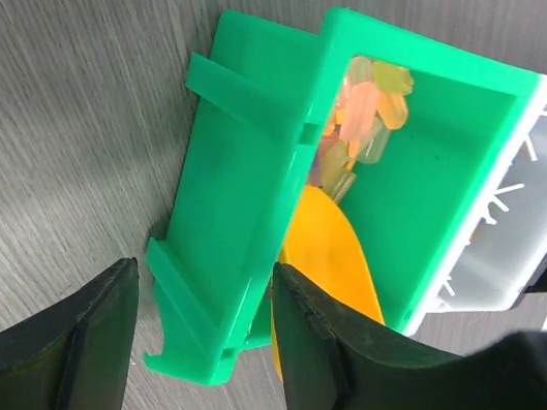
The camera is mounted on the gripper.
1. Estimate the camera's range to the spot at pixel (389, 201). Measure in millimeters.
approx. 240 mm
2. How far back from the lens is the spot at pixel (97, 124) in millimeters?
approx. 176 mm
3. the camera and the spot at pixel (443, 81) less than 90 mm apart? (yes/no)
no
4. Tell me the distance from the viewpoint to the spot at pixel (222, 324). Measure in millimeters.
approx. 162 mm
